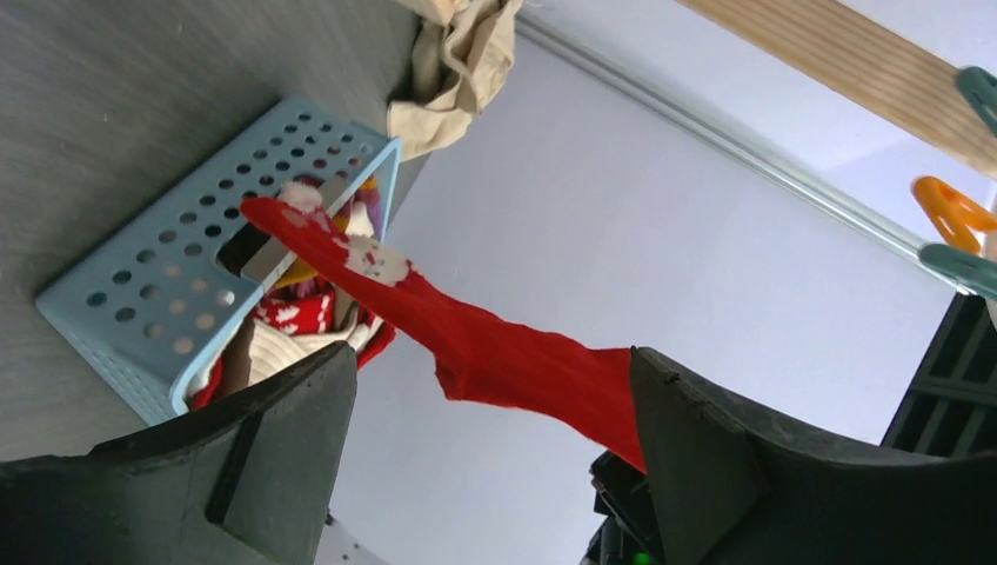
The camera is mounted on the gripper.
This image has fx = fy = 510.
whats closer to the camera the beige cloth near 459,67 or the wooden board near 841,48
wooden board
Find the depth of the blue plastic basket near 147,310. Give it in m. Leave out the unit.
0.238
